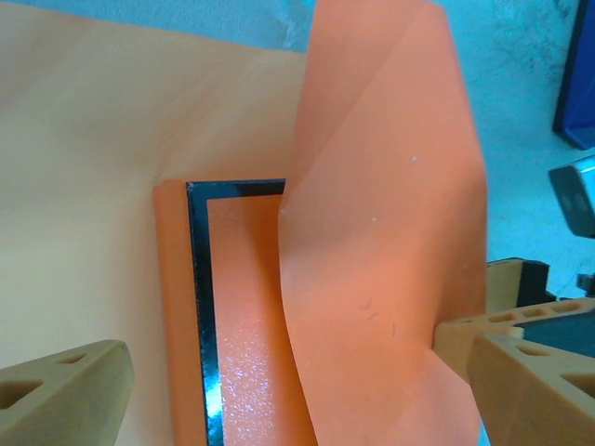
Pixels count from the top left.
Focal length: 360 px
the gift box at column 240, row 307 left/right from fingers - left: 1.8 cm
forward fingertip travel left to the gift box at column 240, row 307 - 2.4 cm
